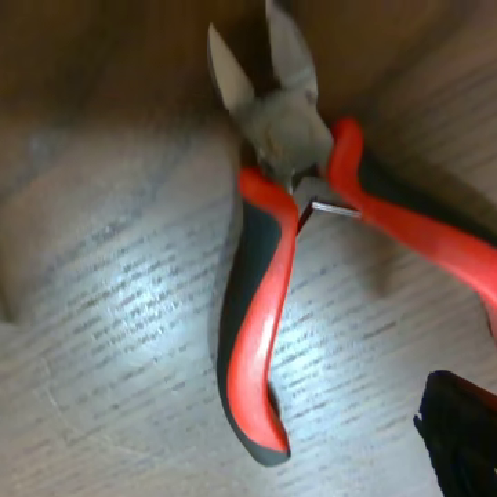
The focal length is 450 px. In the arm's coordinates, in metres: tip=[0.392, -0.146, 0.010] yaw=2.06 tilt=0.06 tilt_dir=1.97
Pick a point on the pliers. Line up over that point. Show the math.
Pliers: at (304, 151)
Spot straight below the gripper: (197, 347)
Offset right in the image: about 0.019 m
Offset up in the image: about 0.053 m
Image right, in the arm's axes = (cos(yaw), sin(yaw)) = (cos(2.06), sin(2.06)) = (-0.470, 0.883)
Image up, in the arm's axes = (-sin(yaw), cos(yaw)) = (-0.883, -0.470)
Move = offset right * image right + offset up * image up = 0.019 * (-0.470, 0.883) + 0.053 * (-0.883, -0.470) = (-0.056, -0.008) m
New position = tip + move = (0.392, -0.146) + (-0.056, -0.008) = (0.336, -0.154) m
Distance to move = sqrt((-0.056)^2 + (-0.008)^2) = 0.057 m
Already lined up (within 0.02 m)? 0.057 >= 0.02, so no
